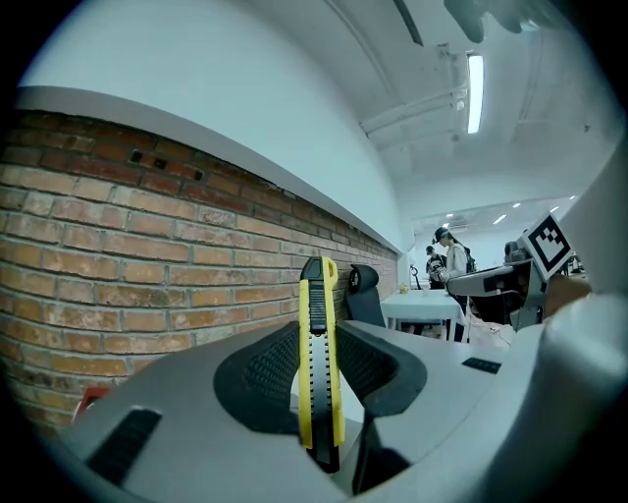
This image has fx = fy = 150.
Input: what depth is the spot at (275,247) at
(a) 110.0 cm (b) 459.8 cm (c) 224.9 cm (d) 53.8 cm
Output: d
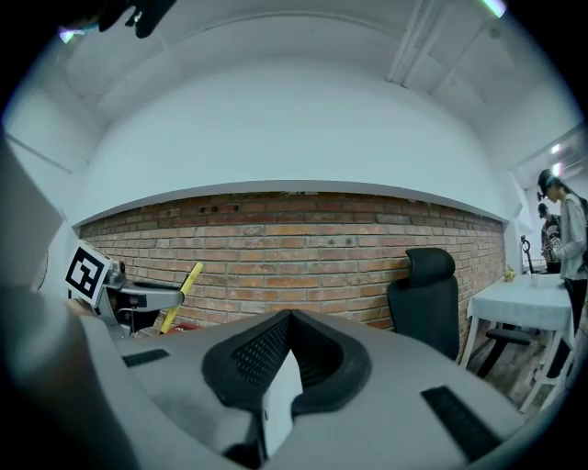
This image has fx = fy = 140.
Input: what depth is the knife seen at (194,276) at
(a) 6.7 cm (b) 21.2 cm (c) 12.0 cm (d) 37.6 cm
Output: b
